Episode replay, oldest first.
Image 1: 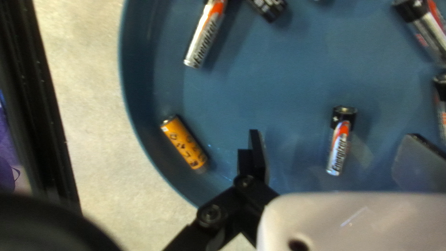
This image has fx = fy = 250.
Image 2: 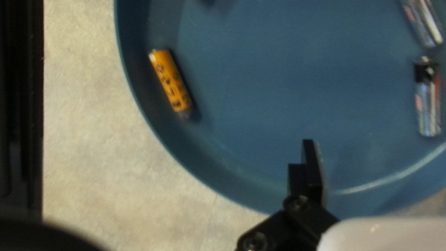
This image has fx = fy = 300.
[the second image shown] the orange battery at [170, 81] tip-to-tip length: 5 cm
